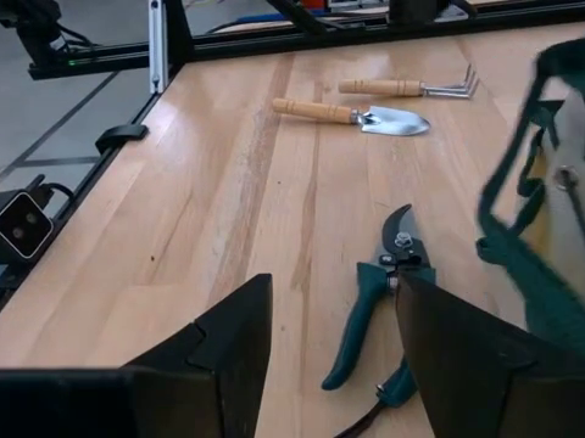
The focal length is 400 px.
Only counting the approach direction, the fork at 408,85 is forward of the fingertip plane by 38.3 cm.
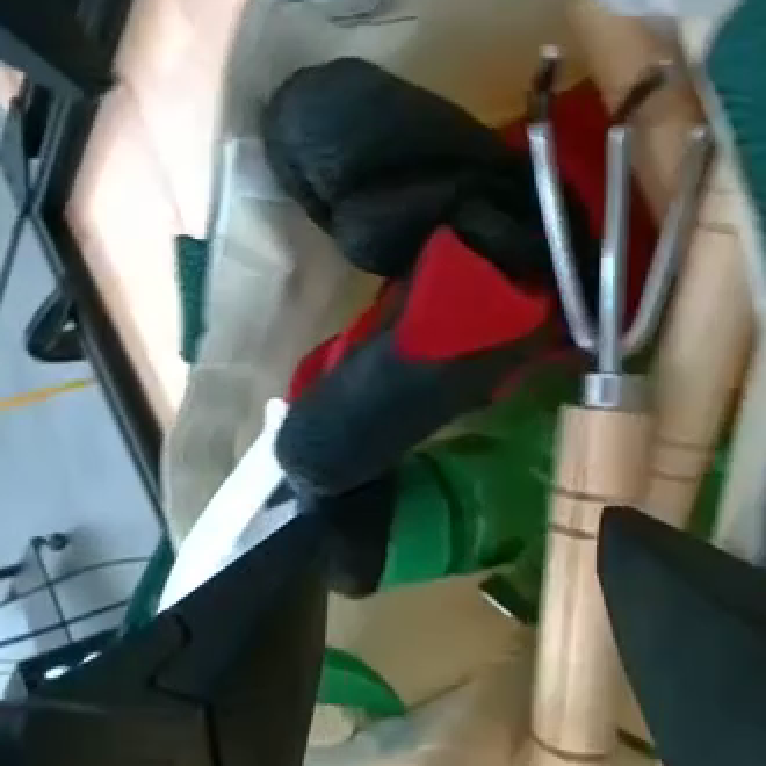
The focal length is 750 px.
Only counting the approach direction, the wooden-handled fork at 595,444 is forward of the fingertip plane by 2.7 cm.
